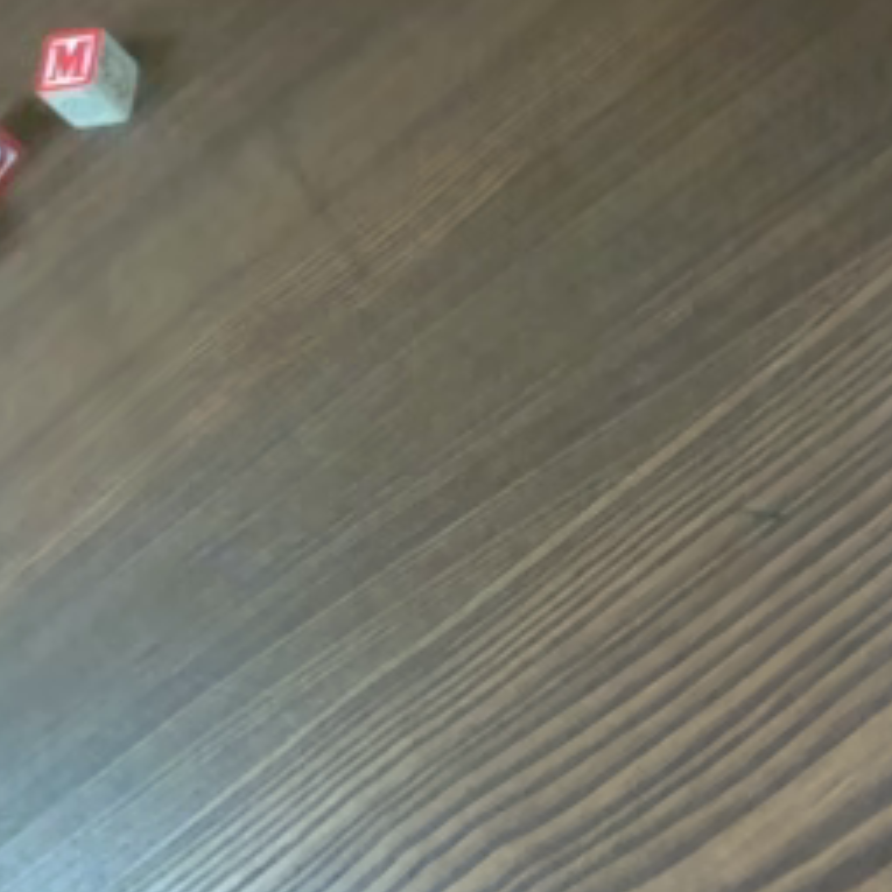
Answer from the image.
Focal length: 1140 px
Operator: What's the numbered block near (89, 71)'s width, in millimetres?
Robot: 44 mm
